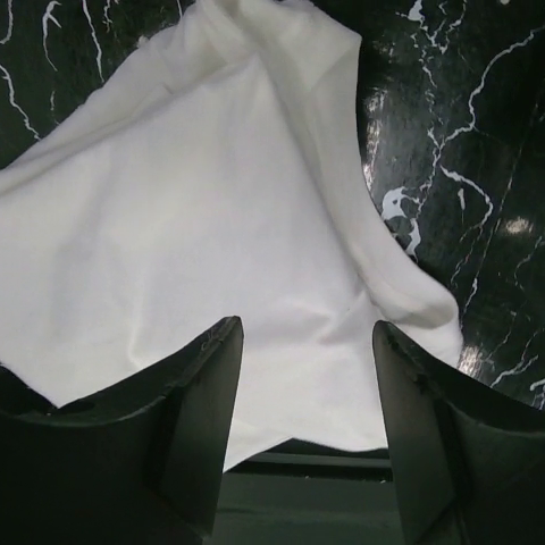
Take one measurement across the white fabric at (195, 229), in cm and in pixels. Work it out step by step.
Actual size ≈ 23.7 cm
Opposite edges: (90, 96), (368, 449)
Size in the image = √((368 − 90)² + (449 − 96)²) = 449 px
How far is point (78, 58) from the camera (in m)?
0.195
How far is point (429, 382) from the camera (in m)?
0.093
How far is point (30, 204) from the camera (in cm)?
20.1
